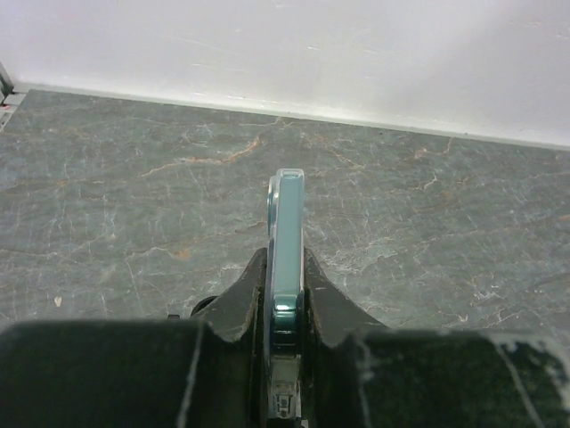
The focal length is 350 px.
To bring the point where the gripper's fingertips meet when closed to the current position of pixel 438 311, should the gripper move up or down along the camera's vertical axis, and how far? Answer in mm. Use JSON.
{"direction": "down", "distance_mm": 93}

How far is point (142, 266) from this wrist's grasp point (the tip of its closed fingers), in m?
0.282

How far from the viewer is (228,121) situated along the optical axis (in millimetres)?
540

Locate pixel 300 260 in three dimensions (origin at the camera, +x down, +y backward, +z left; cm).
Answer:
(1.4, -10.5, -0.3)

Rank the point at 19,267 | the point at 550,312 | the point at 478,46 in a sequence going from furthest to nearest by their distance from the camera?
the point at 478,46
the point at 550,312
the point at 19,267

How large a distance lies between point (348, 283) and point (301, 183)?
0.299m

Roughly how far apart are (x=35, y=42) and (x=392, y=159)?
21.66 inches

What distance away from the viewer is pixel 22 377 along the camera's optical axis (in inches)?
1.23

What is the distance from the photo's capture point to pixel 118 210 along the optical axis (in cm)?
41.5

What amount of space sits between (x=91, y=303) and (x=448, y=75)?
1.934 ft

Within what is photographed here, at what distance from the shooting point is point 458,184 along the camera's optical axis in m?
0.539

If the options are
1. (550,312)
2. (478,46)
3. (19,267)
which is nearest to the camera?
(19,267)

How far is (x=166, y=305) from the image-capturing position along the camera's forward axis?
0.358m

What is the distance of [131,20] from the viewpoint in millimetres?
474

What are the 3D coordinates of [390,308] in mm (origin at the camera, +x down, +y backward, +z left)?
(106, -396, -114)

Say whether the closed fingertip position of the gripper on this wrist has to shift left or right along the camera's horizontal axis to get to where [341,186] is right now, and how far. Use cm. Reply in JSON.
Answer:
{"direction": "right", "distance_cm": 7.5}

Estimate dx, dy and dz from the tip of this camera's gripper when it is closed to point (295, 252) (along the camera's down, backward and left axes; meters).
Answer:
(-0.007, 0.043, -0.003)

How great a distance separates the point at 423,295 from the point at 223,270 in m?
0.235

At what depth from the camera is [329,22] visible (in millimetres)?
488

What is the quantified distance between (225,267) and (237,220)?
65mm

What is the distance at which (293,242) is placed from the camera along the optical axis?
109 mm

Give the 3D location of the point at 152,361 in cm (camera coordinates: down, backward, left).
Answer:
(1.4, -3.2, 1.3)

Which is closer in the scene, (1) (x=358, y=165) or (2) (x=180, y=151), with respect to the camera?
(2) (x=180, y=151)

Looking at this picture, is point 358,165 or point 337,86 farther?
point 337,86

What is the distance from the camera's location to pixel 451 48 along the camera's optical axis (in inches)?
20.57

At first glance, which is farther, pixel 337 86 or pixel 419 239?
pixel 337 86

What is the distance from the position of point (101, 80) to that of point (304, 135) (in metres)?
0.325
